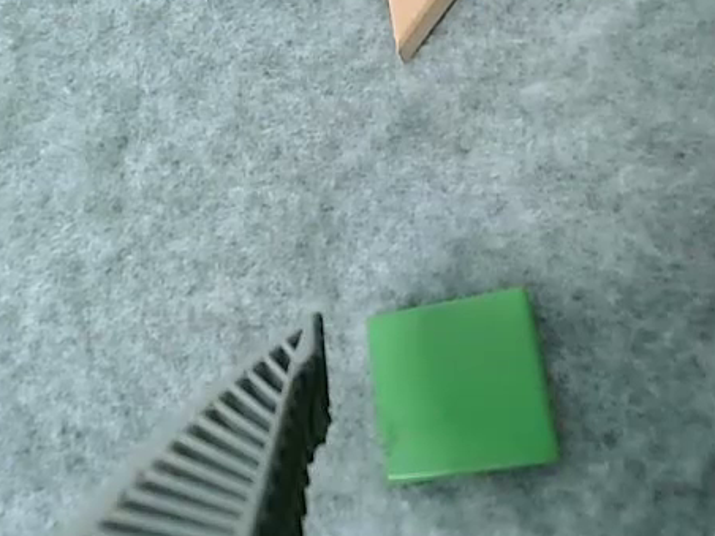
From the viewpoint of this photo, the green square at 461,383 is 14.5 centimetres away.
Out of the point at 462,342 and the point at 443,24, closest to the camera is the point at 462,342.
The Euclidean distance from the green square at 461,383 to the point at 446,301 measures 1.7 centimetres.
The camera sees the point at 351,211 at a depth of 17.2 centimetres.
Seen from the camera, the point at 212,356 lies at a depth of 17.5 centimetres.
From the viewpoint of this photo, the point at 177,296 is 18.4 centimetres away.
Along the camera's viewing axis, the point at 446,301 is 15.0 centimetres out.
